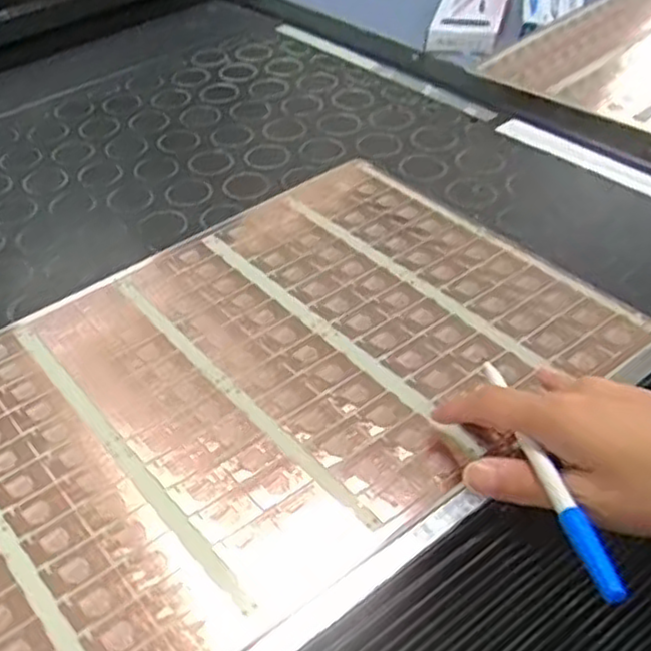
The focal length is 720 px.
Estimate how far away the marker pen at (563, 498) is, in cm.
36.1
